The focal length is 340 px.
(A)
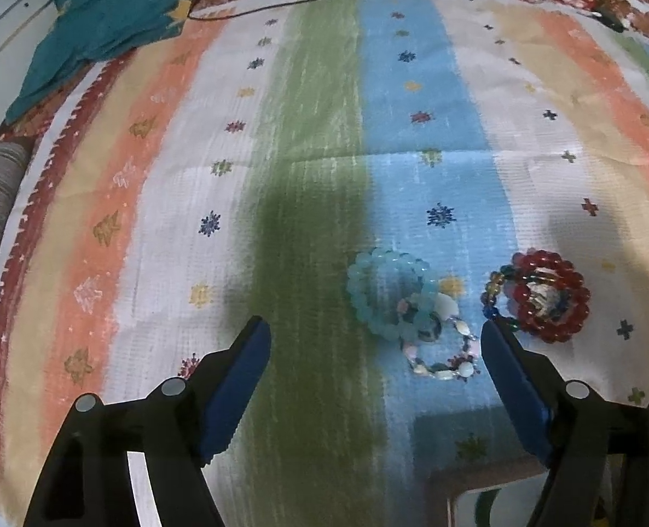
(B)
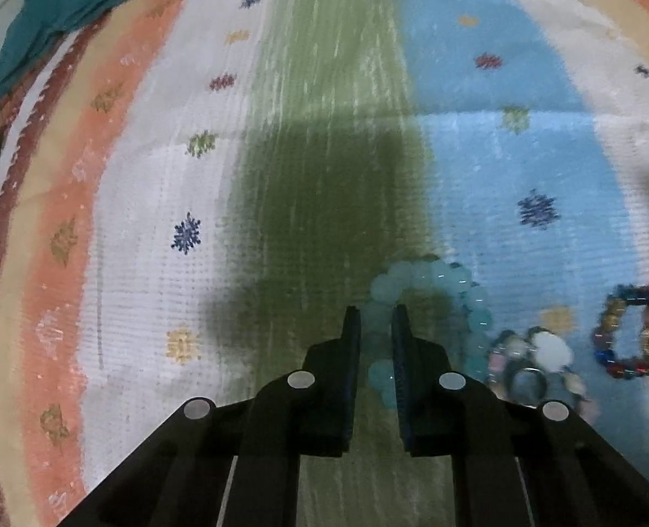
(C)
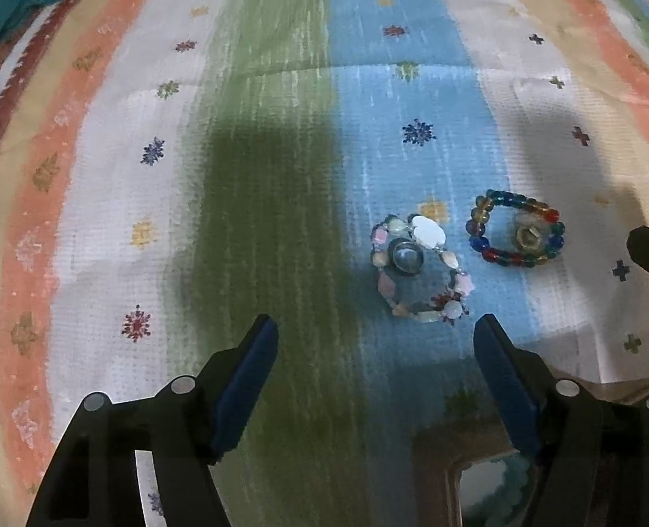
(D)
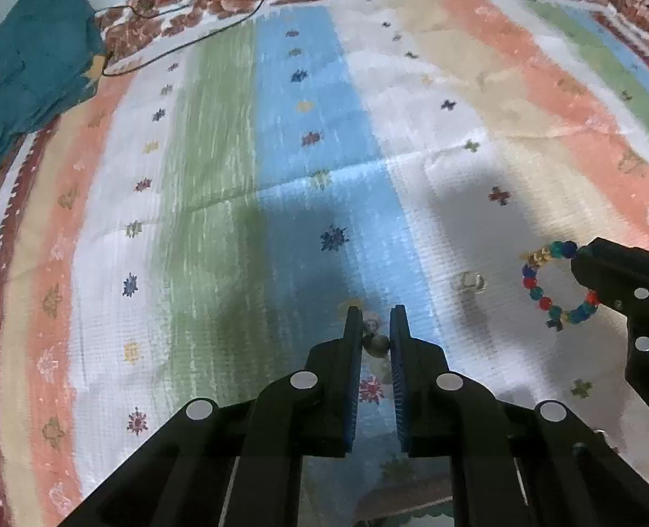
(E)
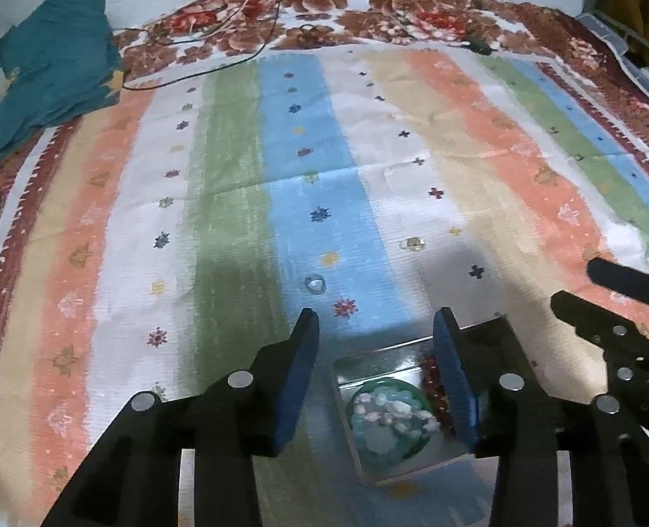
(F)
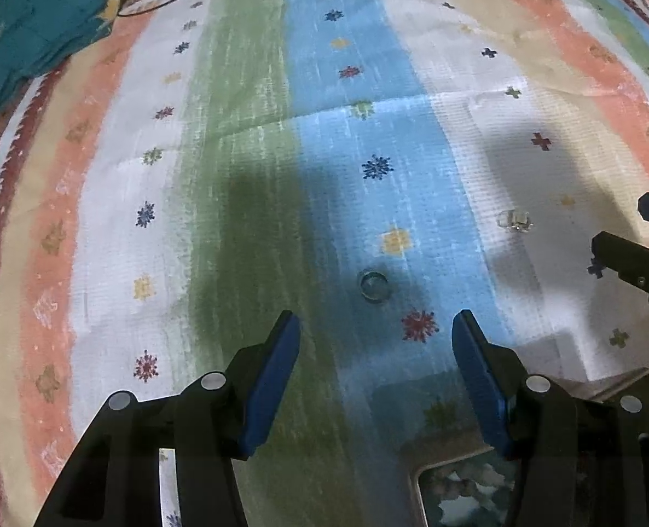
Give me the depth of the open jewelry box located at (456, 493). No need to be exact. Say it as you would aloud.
Fifteen centimetres.
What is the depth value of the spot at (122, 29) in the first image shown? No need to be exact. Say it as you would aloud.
Forty-five centimetres.
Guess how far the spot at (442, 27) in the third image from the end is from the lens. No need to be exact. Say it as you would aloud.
Thirty-eight centimetres.
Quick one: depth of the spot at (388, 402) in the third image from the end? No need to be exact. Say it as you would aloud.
Twenty-one centimetres.
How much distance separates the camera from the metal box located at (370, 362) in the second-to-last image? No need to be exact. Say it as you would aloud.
Twenty-four centimetres.
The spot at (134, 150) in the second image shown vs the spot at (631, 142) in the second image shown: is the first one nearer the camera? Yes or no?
No.
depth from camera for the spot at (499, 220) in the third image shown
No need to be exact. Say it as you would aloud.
Nineteen centimetres.
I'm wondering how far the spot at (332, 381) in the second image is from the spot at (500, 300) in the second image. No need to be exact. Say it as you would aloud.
Ten centimetres.
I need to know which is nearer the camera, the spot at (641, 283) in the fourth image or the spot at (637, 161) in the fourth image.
The spot at (641, 283) in the fourth image.
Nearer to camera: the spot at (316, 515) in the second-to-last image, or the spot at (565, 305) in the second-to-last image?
The spot at (565, 305) in the second-to-last image.
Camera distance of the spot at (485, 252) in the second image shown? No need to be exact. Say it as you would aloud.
Fifteen centimetres.
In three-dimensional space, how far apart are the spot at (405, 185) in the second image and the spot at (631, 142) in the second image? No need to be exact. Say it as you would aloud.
Sixteen centimetres.
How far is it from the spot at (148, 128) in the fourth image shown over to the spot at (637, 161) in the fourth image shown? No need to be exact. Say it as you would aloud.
Sixty centimetres.
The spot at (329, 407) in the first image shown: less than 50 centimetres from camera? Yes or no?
Yes.
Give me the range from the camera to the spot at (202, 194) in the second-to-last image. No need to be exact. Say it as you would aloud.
Forty centimetres.
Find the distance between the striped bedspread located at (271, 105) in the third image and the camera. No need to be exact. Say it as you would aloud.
Twenty-two centimetres.
